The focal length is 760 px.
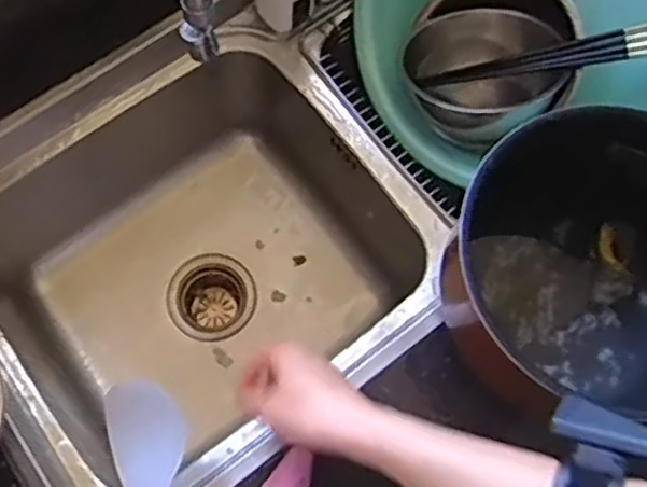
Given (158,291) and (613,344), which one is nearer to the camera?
(613,344)

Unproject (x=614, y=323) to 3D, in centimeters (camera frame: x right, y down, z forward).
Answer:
(25.9, 7.1, 70.4)

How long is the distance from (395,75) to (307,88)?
0.326 ft

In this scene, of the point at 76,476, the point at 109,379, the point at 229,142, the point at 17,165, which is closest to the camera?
the point at 76,476

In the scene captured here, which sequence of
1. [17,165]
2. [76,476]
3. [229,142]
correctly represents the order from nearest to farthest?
[76,476] < [17,165] < [229,142]

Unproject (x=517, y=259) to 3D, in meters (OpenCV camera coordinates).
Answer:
(0.178, 0.014, 0.717)

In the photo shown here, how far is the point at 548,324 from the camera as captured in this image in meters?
0.70

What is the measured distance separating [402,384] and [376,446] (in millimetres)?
200

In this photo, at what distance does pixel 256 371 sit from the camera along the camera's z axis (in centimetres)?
63.0

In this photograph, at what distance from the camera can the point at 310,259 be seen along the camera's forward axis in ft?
3.15

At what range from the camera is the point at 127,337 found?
927mm

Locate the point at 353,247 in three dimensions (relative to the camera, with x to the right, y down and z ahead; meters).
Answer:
(0.037, 0.004, 0.949)

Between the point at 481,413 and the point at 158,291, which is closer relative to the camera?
the point at 481,413

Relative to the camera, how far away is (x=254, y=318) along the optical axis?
94.0 cm

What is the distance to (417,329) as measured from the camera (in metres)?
0.69

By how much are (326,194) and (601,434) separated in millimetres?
521

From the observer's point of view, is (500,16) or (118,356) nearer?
(500,16)

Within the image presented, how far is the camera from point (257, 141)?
97.6 cm

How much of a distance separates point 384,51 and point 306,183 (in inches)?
7.88

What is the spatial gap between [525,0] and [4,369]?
25.16 inches

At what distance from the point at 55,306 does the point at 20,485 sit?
322mm

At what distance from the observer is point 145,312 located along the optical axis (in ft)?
3.09

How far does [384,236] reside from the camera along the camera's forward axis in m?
0.92
